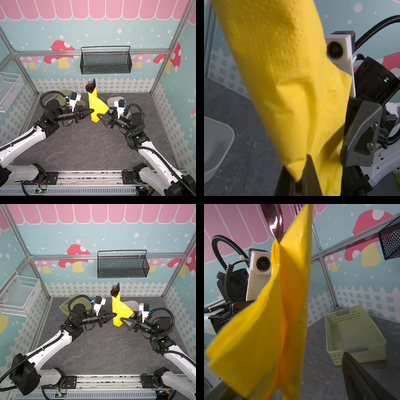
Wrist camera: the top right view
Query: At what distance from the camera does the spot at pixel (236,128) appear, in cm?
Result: 55.6 cm.
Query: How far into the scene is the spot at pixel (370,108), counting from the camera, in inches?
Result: 6.3 in.
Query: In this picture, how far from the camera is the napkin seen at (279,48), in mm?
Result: 50 mm.
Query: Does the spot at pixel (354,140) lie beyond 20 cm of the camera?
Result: Nope.
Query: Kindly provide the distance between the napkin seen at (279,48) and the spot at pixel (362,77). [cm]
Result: 23.0 cm.
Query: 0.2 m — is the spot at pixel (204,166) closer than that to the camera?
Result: Nope.
